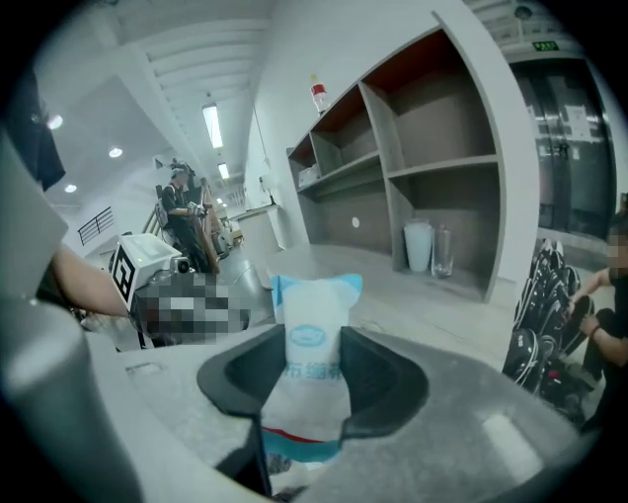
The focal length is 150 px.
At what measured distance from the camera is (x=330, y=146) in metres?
0.577

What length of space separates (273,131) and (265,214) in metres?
0.826

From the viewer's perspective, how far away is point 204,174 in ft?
10.556

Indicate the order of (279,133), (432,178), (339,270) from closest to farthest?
(432,178) < (339,270) < (279,133)

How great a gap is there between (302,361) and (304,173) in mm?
861

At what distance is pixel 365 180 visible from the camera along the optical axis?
1.770 feet

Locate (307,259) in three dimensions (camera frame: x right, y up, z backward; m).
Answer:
(-0.031, -0.038, -0.714)

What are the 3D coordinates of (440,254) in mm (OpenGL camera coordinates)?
(335, -8, -325)

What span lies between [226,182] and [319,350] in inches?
179.39

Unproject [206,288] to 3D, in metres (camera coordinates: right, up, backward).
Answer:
(-0.153, -0.052, -0.183)

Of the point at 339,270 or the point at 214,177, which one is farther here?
the point at 214,177

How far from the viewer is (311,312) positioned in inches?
4.18

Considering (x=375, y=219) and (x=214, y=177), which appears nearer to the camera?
(x=375, y=219)

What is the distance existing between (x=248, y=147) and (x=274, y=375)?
3297 mm

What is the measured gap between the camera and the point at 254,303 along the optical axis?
1261mm

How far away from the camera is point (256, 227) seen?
1.263 m

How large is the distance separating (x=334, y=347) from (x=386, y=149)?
1.449ft

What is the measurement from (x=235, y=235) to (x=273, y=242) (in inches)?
29.09

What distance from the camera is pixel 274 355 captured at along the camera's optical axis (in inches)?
3.45

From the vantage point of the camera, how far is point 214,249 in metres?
3.030

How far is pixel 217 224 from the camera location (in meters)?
3.422

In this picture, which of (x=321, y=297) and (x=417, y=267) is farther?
(x=417, y=267)

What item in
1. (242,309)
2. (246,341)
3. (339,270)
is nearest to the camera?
(246,341)
